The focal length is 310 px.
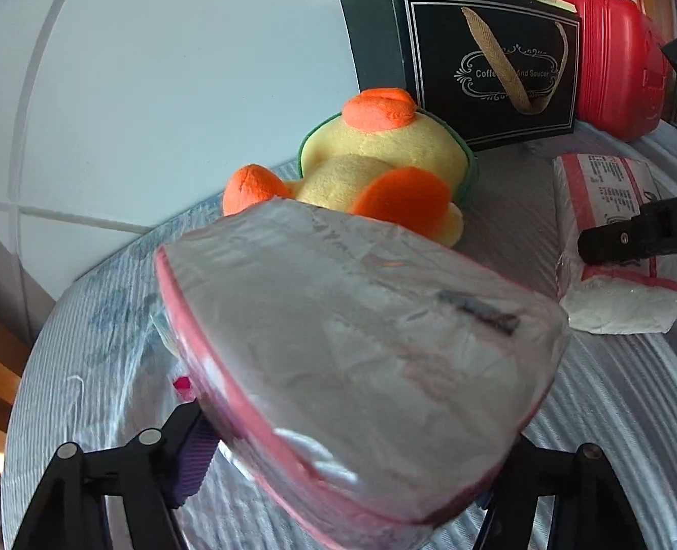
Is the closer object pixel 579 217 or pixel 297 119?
pixel 579 217

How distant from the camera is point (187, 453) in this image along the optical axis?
0.227 ft

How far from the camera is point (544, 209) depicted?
0.220m

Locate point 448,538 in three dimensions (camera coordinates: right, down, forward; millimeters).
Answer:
(52, 118, 98)

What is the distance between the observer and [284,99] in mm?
296

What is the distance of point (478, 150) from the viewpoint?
28.9 centimetres

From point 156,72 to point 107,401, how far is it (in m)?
0.293

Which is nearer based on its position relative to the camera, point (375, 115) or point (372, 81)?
point (375, 115)

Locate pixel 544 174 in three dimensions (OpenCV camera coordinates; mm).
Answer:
(205, -102, 251)

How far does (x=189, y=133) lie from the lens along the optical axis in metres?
0.273

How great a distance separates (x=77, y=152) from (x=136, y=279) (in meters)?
0.155

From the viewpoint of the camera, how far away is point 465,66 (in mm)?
216

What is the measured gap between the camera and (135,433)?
0.154 meters

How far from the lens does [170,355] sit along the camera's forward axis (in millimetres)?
191

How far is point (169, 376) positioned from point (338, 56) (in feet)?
1.121

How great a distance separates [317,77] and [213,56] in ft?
0.373

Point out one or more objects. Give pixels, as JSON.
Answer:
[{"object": "pink tissue pack", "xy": [358, 355]}]

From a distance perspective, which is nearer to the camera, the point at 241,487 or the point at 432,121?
the point at 241,487
